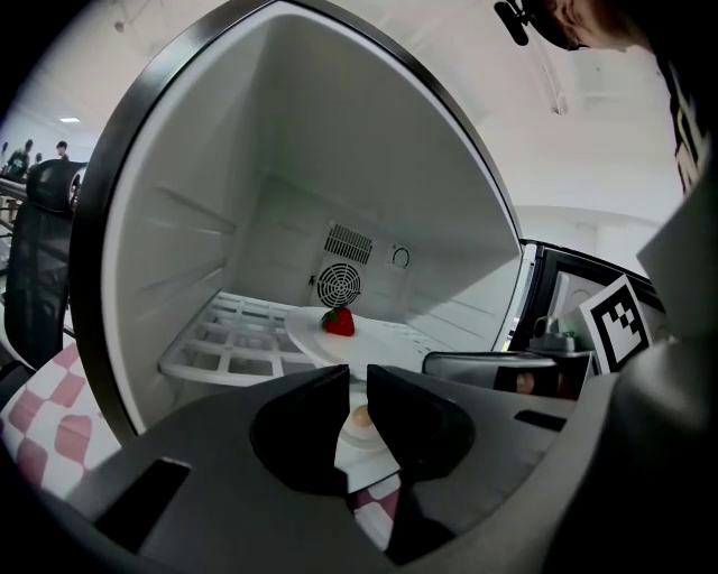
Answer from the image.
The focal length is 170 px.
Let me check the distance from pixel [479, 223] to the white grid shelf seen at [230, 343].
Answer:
28.5 cm
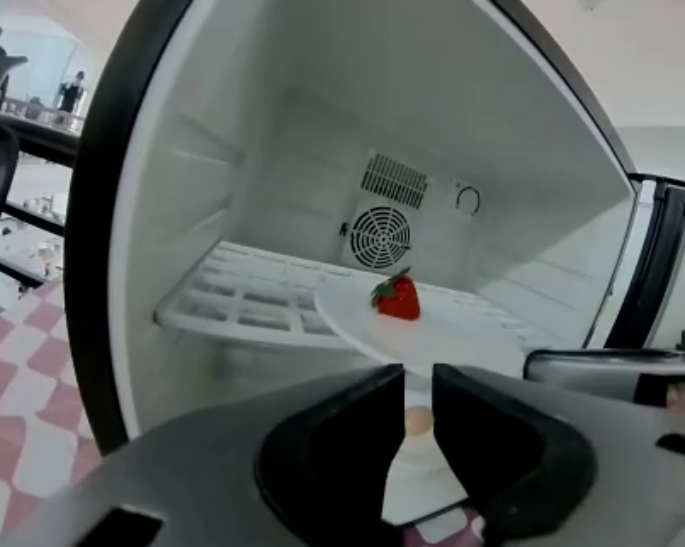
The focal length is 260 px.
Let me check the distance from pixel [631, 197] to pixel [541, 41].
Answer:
21.9 cm
